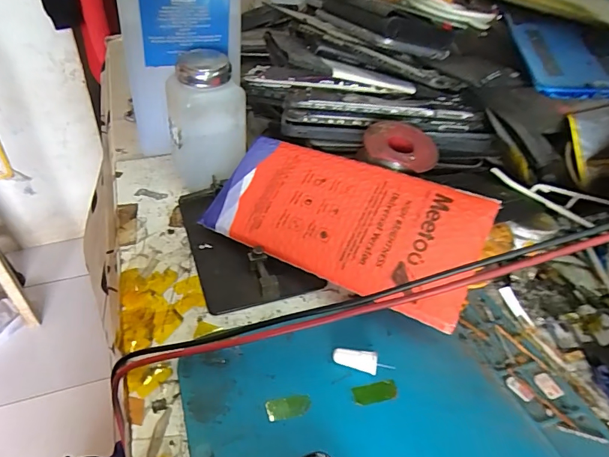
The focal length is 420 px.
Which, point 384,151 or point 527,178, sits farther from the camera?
point 527,178

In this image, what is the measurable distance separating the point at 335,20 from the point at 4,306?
1318mm

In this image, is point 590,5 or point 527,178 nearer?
point 590,5

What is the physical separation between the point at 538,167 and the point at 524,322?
0.115 meters

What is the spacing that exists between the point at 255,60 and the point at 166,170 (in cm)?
16.4

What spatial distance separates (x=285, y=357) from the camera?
0.779 feet

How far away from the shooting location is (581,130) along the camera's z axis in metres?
0.347

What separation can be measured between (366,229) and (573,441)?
0.141 m

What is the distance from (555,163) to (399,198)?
131 mm

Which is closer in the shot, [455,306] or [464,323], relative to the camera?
[455,306]

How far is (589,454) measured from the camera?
8.78 inches

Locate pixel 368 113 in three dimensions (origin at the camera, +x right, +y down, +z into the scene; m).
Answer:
(0.047, -0.090, 0.337)

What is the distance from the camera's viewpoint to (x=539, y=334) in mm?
271

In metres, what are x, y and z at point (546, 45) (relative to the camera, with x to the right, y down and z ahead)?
(0.177, -0.137, 0.339)

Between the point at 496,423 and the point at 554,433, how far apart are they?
0.088 ft

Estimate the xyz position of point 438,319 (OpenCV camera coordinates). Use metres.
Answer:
(0.070, 0.049, 0.241)

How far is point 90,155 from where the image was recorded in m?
1.328

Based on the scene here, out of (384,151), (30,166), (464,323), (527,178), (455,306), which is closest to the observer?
(455,306)

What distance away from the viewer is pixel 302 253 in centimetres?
26.9

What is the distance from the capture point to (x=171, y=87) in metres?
0.300

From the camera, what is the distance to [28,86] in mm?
1118

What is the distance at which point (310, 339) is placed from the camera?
9.68 inches

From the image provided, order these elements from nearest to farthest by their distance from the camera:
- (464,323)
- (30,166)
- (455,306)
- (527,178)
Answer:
(455,306) < (464,323) < (527,178) < (30,166)
